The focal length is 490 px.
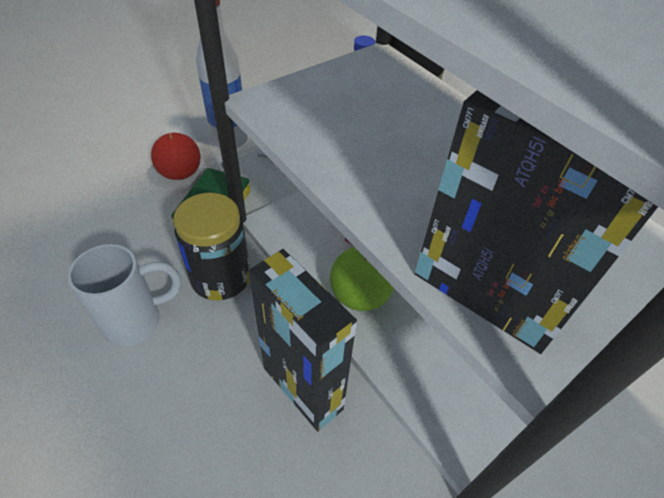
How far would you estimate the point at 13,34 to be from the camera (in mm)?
979

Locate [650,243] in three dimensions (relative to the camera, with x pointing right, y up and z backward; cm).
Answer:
(26.7, 0.4, -40.9)

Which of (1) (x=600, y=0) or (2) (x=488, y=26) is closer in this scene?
(2) (x=488, y=26)

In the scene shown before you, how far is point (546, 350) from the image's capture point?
34.1 cm

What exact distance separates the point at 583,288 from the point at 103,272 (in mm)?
475

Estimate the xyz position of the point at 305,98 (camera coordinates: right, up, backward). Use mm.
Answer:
(-29, 162, -525)

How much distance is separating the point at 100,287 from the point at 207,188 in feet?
0.677

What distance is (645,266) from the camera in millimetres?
393

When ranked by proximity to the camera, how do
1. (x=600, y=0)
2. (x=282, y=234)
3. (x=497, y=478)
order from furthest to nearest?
(x=282, y=234), (x=497, y=478), (x=600, y=0)

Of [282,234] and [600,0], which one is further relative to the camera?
[282,234]

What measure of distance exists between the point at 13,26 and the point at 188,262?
82.3 centimetres

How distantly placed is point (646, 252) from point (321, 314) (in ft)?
0.900

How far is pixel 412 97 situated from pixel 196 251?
0.287 meters

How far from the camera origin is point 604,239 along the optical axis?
9.96 inches

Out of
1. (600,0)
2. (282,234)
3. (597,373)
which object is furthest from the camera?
(282,234)

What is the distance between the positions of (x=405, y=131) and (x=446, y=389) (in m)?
0.275

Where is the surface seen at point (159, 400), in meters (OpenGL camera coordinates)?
(-0.183, -0.161, -0.513)

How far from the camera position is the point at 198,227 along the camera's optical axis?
513 millimetres

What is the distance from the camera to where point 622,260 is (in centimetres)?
39.6

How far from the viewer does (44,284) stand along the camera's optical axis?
1.971 ft

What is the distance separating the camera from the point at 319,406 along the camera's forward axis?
0.446 metres

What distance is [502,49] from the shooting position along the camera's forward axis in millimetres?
229
